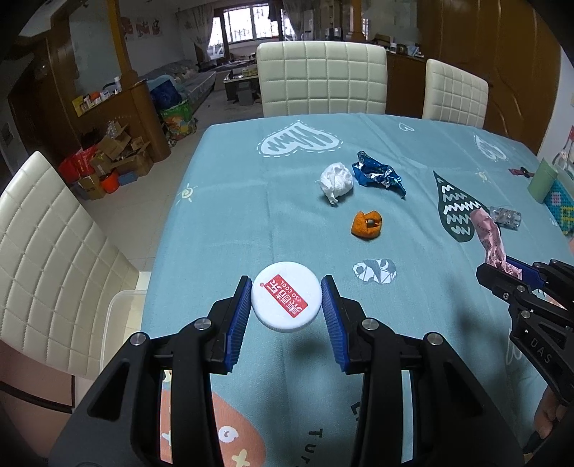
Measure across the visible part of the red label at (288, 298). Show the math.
Physical span ~ 2.4 cm
Edges: (269, 279), (301, 311)
Span in the image = sqrt((301 - 269)**2 + (311 - 279)**2) = 45 px
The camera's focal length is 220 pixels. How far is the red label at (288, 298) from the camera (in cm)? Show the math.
Distance from the camera = focal length * physical span / span in the image = 220 * 2.4 / 45 = 11.7 cm
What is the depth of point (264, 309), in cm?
10.9
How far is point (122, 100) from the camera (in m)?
1.335
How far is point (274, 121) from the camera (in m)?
0.485
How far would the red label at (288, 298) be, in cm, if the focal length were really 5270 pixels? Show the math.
Distance from the camera = focal length * physical span / span in the image = 5270 * 2.4 / 45 = 281.1 cm
